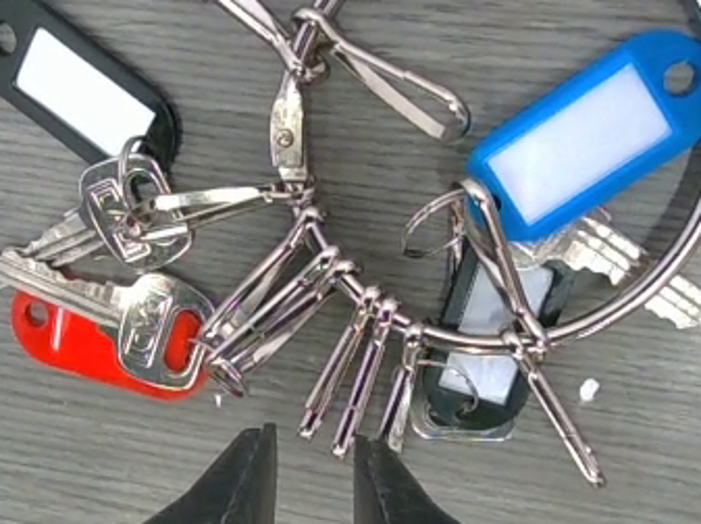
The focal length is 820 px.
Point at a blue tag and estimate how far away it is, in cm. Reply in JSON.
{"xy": [620, 121], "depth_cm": 14.4}
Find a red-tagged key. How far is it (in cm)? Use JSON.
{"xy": [61, 339], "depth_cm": 18.6}
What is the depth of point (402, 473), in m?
0.125
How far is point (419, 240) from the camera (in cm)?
16.4
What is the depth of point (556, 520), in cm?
17.6
